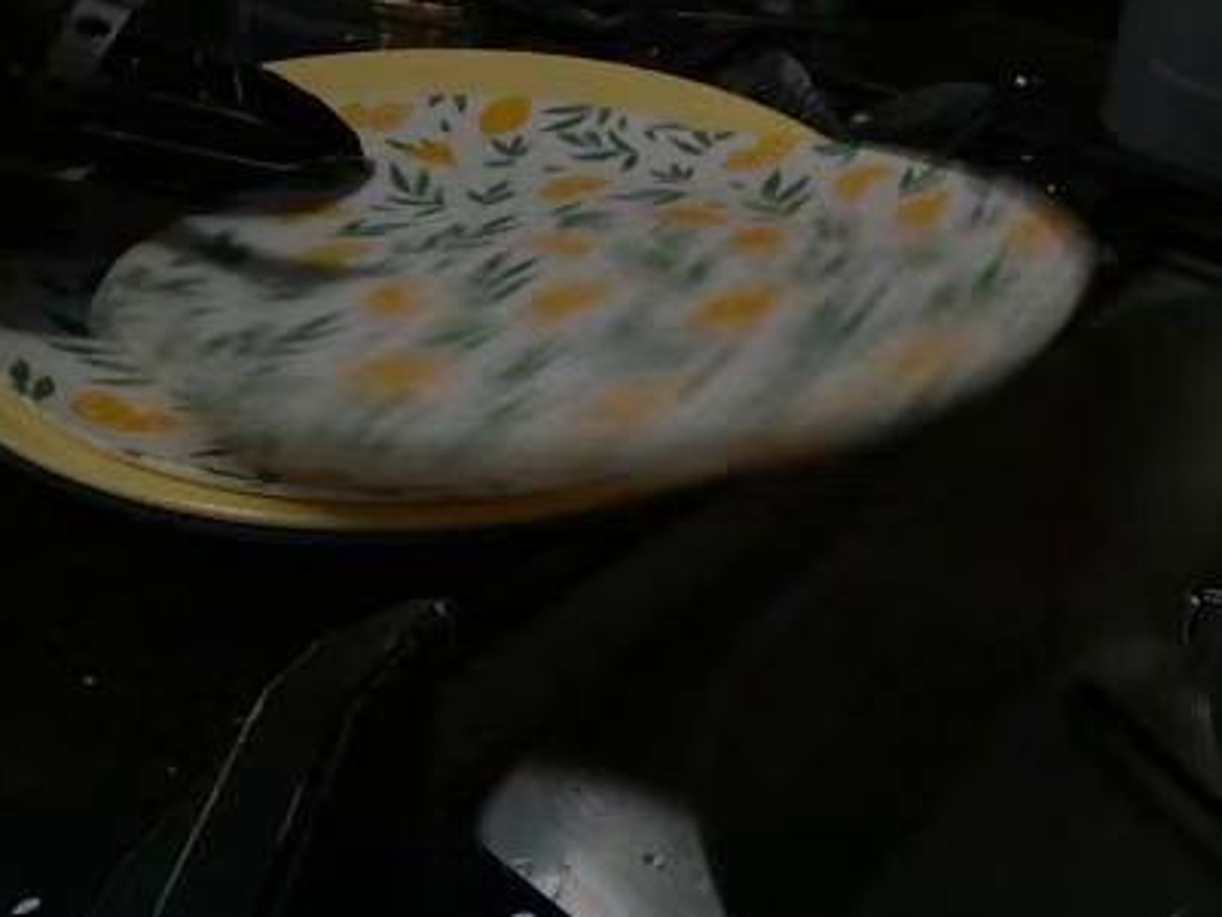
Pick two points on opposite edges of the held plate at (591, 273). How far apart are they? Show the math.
Real size ≈ 20.1 cm
Edge pixels: (111, 273), (1092, 273)
Size in the image = 1092 − 111 = 981 px
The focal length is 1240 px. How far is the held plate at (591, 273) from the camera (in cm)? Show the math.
Distance = focal length × real size / size in the image = 1240 × 20.1 / 981 = 25.4 cm
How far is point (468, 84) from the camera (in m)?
0.352
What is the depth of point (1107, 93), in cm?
46.6
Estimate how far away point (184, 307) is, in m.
0.244
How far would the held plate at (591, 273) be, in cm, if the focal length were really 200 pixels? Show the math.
Distance = focal length × real size / size in the image = 200 × 20.1 / 981 = 4.1 cm
